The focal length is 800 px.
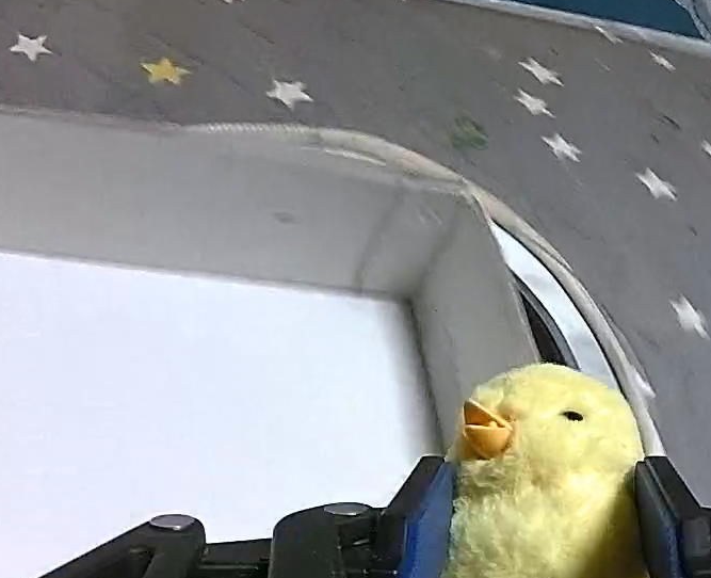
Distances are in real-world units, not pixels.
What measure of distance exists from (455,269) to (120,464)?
0.15m

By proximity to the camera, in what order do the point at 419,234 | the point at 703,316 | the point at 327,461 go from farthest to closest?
the point at 703,316, the point at 419,234, the point at 327,461

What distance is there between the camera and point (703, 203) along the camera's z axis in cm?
47.4

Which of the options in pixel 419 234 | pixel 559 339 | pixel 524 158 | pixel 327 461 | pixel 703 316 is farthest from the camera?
pixel 524 158

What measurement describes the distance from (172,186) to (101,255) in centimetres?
4.5

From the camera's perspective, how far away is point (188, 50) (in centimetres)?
42.7

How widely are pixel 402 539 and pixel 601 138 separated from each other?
433 mm

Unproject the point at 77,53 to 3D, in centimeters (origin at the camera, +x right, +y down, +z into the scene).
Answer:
(-15.6, -12.4, 40.0)

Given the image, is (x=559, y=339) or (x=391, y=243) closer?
(x=391, y=243)

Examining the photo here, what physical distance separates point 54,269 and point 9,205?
0.03 meters

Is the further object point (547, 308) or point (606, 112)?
point (606, 112)

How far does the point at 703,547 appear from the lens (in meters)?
0.10

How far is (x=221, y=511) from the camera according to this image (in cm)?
25.7

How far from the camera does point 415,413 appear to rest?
306 millimetres

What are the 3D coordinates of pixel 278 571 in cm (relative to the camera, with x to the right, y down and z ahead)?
(-1.0, 3.3, 8.9)

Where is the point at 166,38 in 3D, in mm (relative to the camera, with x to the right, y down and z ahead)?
(-112, -139, 429)

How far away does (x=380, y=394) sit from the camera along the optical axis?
1.010 feet

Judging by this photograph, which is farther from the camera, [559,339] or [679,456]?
[559,339]

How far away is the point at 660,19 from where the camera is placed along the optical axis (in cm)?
149.9

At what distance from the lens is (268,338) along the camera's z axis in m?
0.31

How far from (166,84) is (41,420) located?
0.21 m

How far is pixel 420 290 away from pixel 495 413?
7.50 inches

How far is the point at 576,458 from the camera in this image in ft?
0.46
